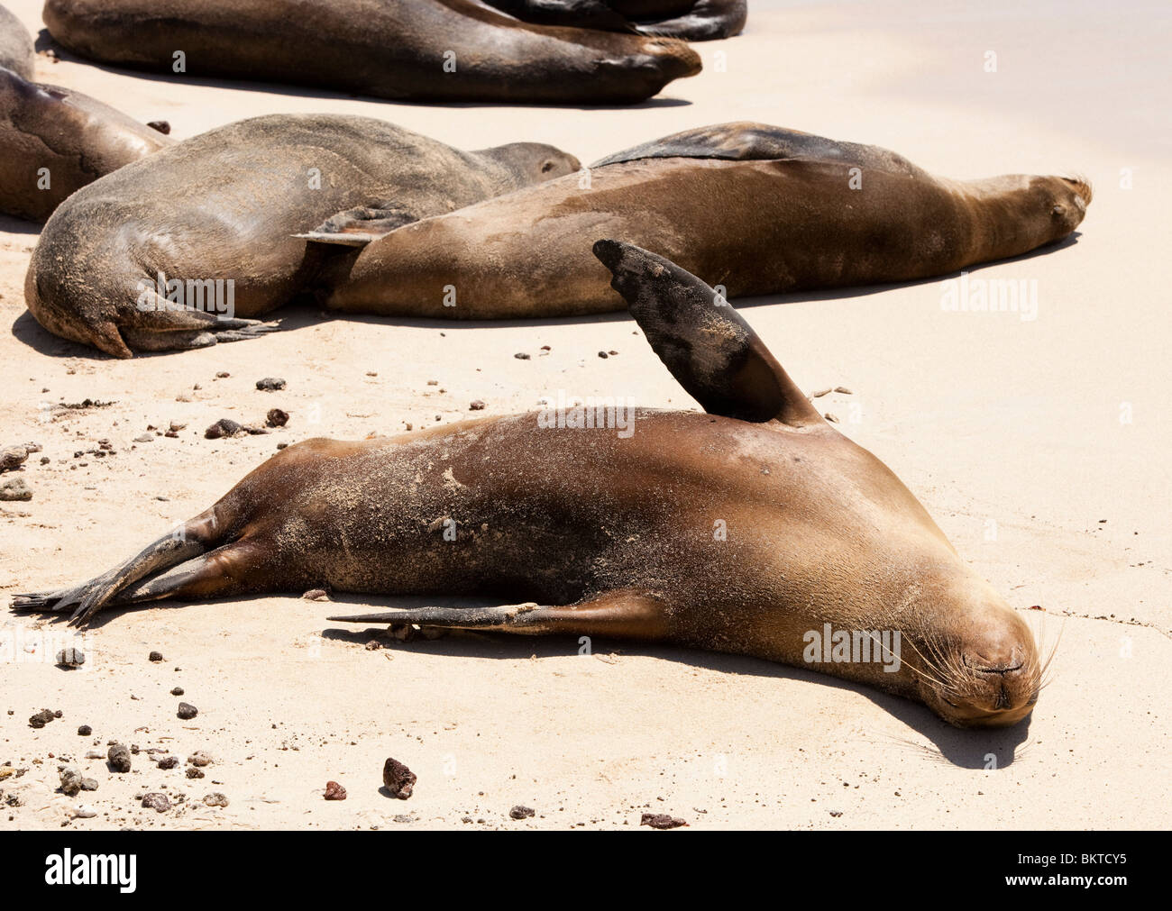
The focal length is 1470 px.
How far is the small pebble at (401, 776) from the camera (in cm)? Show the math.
Edge pixels: (398, 760), (398, 799)
Actual span ≈ 8.8 cm
Span in the image = 799 - 760 = 39 px
Depth = focal length × actual span / span in the image = 1470 × 8.8 / 39 = 331.7 cm
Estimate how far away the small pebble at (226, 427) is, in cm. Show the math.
Edge pixels: (205, 432), (242, 427)
Actual span ≈ 14.6 cm
Span in the image = √((242 - 205)² + (432 - 427)²) = 37 px
Depth = focal length × actual span / span in the image = 1470 × 14.6 / 37 = 580.1 cm
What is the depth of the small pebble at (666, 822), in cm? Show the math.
Edge pixels: (640, 819), (687, 824)
Actual span ≈ 10.4 cm
Span in the image = √((687 - 640)² + (824 - 819)²) = 47 px
Depth = focal length × actual span / span in the image = 1470 × 10.4 / 47 = 325.3 cm
